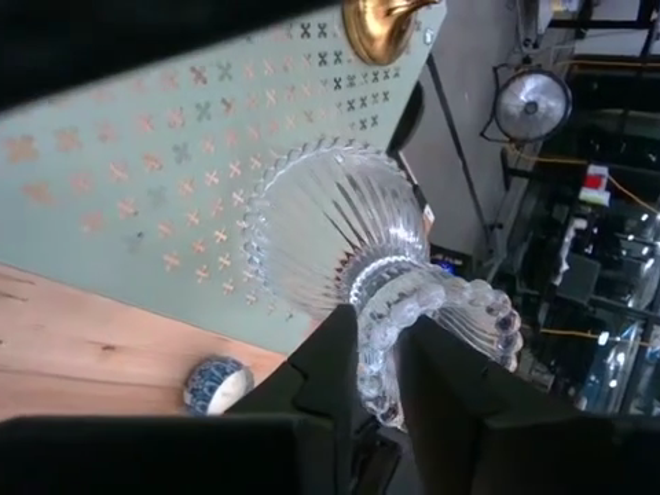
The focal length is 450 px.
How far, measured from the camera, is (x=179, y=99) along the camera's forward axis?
0.471 feet

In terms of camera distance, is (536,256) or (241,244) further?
(536,256)

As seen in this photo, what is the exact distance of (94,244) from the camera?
0.429 ft

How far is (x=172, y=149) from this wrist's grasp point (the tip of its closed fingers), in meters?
0.090

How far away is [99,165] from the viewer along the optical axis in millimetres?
127

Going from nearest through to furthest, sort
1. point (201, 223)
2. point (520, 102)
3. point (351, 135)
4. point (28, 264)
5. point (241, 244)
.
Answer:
1. point (28, 264)
2. point (201, 223)
3. point (241, 244)
4. point (351, 135)
5. point (520, 102)

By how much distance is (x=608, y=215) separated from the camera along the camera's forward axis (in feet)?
13.332

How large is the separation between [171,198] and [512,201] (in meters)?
4.706

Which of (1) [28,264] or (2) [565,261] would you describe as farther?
(2) [565,261]

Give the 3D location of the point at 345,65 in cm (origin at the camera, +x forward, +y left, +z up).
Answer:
(21.2, -0.8, 8.7)

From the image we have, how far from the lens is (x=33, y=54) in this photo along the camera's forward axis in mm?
108

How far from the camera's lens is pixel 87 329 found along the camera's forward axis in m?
0.309

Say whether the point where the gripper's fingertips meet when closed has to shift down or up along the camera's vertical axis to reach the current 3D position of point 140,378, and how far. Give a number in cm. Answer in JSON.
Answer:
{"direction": "down", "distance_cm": 8.6}

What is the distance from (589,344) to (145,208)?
15.034 ft

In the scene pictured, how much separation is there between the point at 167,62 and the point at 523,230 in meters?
4.613

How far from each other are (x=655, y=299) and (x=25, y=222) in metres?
4.742

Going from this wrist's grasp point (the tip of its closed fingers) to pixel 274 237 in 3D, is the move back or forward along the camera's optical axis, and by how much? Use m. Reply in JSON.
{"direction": "forward", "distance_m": 0.019}

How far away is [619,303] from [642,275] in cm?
31.4

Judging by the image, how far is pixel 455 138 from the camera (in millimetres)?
3274

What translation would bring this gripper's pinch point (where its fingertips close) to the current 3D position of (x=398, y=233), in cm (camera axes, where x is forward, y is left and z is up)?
(1.8, -0.7, 2.4)

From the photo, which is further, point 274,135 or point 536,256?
point 536,256

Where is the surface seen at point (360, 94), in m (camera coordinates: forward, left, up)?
(0.229, -0.016, 0.079)

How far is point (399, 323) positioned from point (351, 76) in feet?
0.518

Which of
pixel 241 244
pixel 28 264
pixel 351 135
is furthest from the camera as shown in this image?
pixel 351 135

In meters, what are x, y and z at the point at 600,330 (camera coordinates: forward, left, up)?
(3.930, -2.436, -0.750)

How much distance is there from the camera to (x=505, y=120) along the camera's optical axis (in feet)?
12.201

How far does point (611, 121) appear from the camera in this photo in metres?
4.220
